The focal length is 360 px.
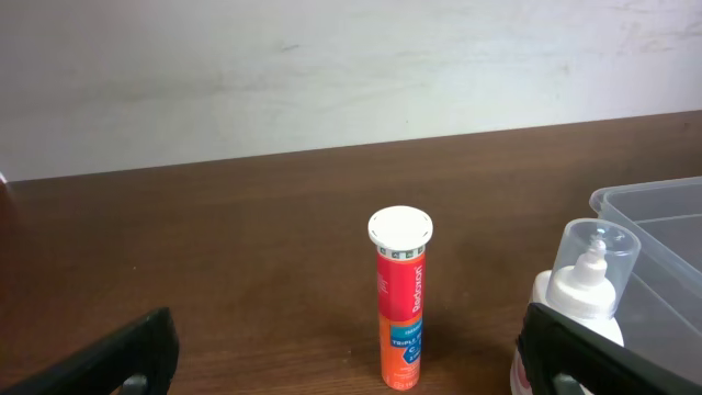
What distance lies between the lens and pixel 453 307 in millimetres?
310

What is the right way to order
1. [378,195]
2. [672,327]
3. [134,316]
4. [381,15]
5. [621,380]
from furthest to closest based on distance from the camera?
[381,15] → [378,195] → [134,316] → [672,327] → [621,380]

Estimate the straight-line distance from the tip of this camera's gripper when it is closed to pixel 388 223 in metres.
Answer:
0.100

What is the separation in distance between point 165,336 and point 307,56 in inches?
20.71

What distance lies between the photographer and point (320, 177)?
1.770 ft

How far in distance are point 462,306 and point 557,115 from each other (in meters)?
0.485

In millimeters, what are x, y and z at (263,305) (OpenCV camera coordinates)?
(-83, 100, 331)

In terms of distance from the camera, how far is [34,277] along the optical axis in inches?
15.52

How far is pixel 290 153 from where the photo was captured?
627 mm

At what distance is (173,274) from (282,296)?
0.131m

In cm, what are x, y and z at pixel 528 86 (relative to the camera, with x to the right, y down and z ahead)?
(29.8, -19.1, 60.1)

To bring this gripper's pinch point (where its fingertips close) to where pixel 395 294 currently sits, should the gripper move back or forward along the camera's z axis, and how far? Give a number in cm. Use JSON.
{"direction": "forward", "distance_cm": 10.3}

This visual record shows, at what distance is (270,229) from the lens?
435 mm

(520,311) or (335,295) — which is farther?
(335,295)

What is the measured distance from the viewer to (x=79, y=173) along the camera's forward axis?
0.618 metres

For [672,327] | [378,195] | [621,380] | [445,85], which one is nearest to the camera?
[621,380]

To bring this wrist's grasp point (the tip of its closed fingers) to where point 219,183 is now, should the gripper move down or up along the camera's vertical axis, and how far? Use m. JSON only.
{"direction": "up", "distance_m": 0.056}

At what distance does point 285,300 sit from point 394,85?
1.303 ft

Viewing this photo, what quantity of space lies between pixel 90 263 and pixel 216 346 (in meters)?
0.221

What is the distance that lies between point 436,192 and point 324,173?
0.571 feet

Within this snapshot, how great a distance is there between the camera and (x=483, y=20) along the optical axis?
1.780 feet

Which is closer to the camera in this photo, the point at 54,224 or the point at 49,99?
the point at 54,224

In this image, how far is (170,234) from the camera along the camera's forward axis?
443mm

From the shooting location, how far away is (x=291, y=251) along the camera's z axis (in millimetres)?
396

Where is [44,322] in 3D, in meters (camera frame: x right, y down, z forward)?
(-0.294, 0.118, 0.336)

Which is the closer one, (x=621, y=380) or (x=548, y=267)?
(x=621, y=380)

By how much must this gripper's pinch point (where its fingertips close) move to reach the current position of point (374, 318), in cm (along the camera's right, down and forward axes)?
(2.0, 7.0, 21.3)
